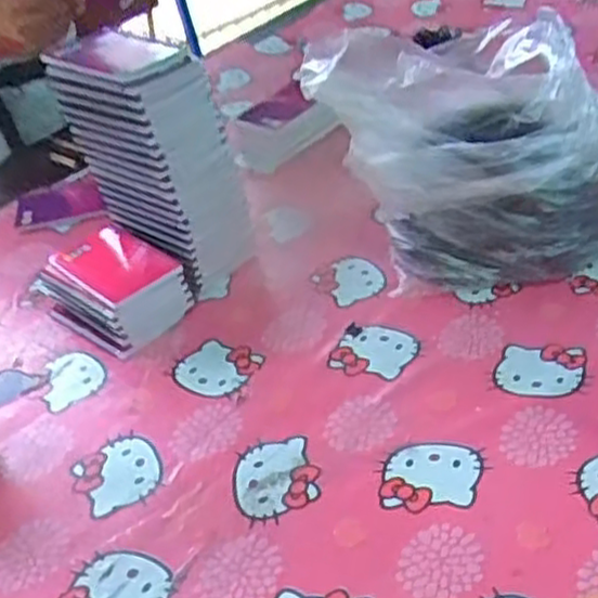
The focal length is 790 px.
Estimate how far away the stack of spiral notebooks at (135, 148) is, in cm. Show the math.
Edges: (106, 30), (211, 293)
Physical size: about 29.4 cm
Size in pixels = sqrt((211 - 106)^2 + (293 - 30)^2) = 283 px
Distance = focal length * physical size / size in pixels = 790 * 29.4 / 283 = 82.1 cm
